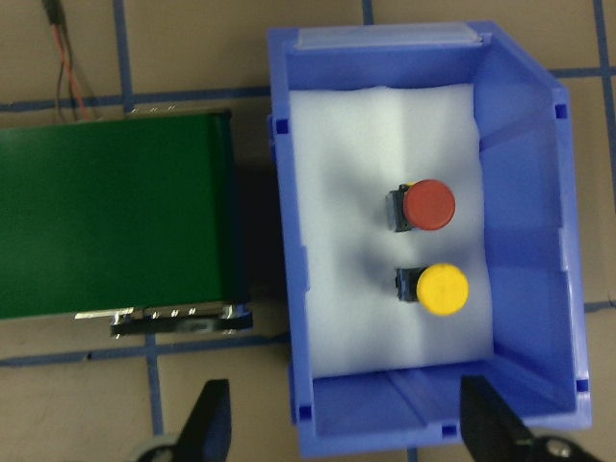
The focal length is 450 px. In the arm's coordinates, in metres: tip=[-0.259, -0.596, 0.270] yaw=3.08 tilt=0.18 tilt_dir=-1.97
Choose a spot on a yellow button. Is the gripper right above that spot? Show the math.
Yellow button: at (444, 289)
Spot straight below the gripper: (309, 316)
Error right in the image ~ 0.094 m
Error up in the image ~ 0.028 m
Image right, in the arm's axes = (cos(yaw), sin(yaw)) = (cos(3.08), sin(3.08)) = (-0.998, 0.062)
Image up, in the arm's axes = (-sin(yaw), cos(yaw)) = (-0.062, -0.998)
Move = error right * image right + error up * image up = 0.094 * (-0.998, 0.062) + 0.028 * (-0.062, -0.998) = (-0.096, -0.022) m
New position = tip + move = (-0.259, -0.596) + (-0.096, -0.022) = (-0.355, -0.618) m
Distance to move = sqrt((-0.096)**2 + (-0.022)**2) = 0.098 m
Lined up (within 0.02 m)? 0.098 >= 0.02, so no
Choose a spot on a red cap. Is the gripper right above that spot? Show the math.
Red cap: at (428, 206)
Spot straight below the gripper: (309, 316)
Error right in the image ~ 0.084 m
Error up in the image ~ 0.087 m
Image right, in the arm's axes = (cos(yaw), sin(yaw)) = (cos(3.08), sin(3.08)) = (-0.998, 0.062)
Image up, in the arm's axes = (-sin(yaw), cos(yaw)) = (-0.062, -0.998)
Move = error right * image right + error up * image up = 0.084 * (-0.998, 0.062) + 0.087 * (-0.062, -0.998) = (-0.089, -0.082) m
New position = tip + move = (-0.259, -0.596) + (-0.089, -0.082) = (-0.348, -0.678) m
Distance to move = sqrt((-0.089)**2 + (-0.082)**2) = 0.121 m
Lined up (within 0.02 m)? 0.121 >= 0.02, so no
